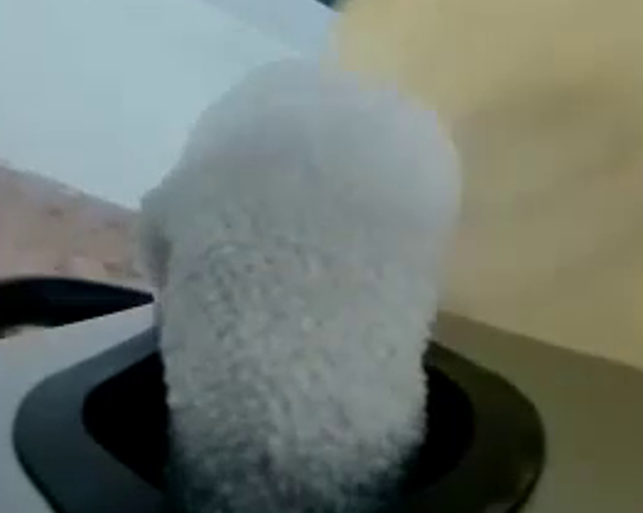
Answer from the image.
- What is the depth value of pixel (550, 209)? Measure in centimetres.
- 14.7 cm
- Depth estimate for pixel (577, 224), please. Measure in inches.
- 5.3 in
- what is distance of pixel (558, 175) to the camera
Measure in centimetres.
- 14.5 cm
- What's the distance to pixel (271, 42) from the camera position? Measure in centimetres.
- 66.1 cm
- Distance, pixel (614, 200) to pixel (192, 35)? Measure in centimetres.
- 77.1 cm
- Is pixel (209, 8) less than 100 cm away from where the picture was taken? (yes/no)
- yes
